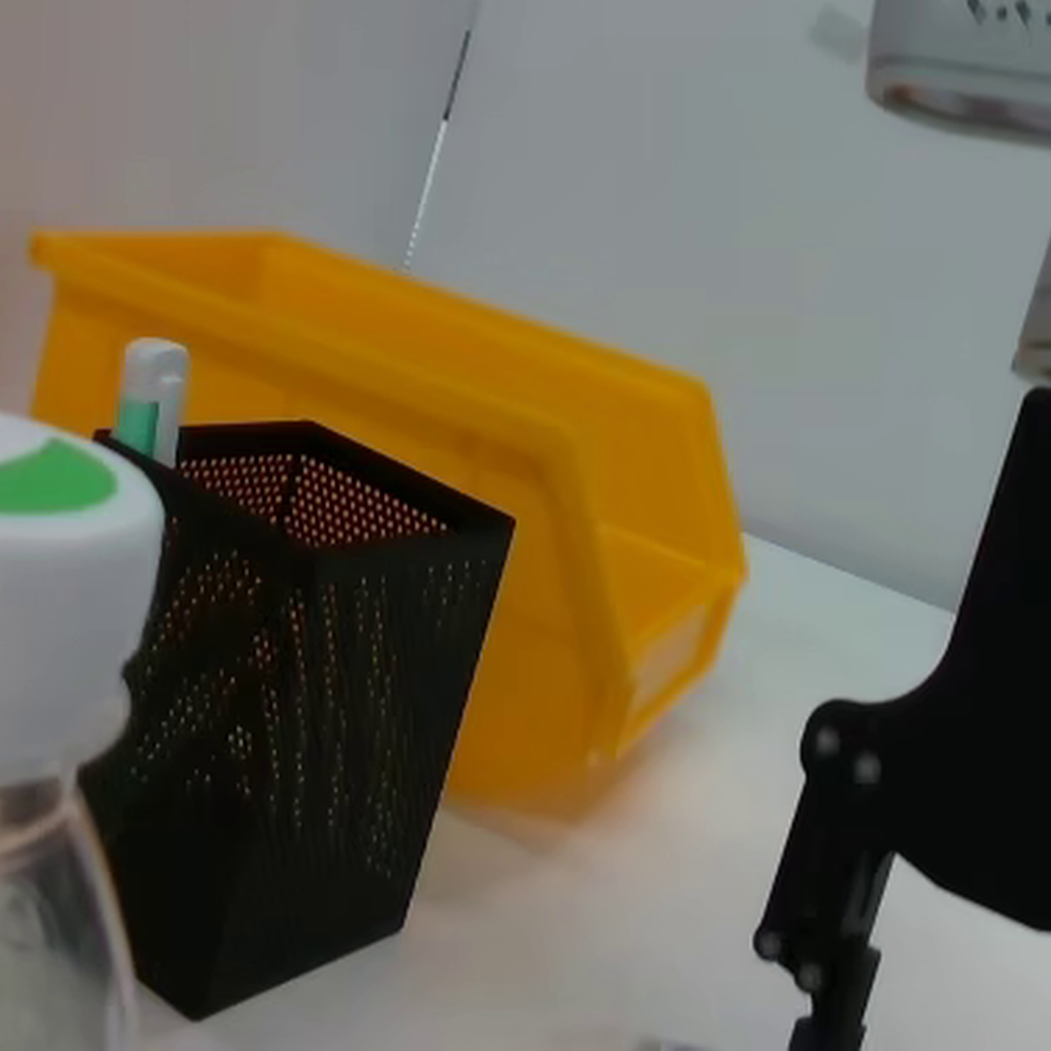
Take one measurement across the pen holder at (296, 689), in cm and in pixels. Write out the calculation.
True size ~ 13.6 cm
Opposite edges: (285, 980), (307, 423)
Size in pixels = sqrt((307 - 285)**2 + (980 - 423)**2) = 557 px
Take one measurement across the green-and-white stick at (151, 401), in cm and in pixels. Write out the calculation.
True size ~ 2.7 cm
Opposite edges: (143, 453), (161, 338)
Size in pixels = sqrt((161 - 143)**2 + (453 - 338)**2) = 116 px
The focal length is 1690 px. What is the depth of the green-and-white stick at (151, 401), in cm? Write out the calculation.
Depth = focal length * true size / size in pixels = 1690 * 2.7 / 116 = 39.3 cm
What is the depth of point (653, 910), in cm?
47.2
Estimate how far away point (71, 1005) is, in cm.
14.0
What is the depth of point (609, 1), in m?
0.930
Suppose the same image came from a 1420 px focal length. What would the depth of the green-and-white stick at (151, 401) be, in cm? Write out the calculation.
Depth = focal length * true size / size in pixels = 1420 * 2.7 / 116 = 33.1 cm
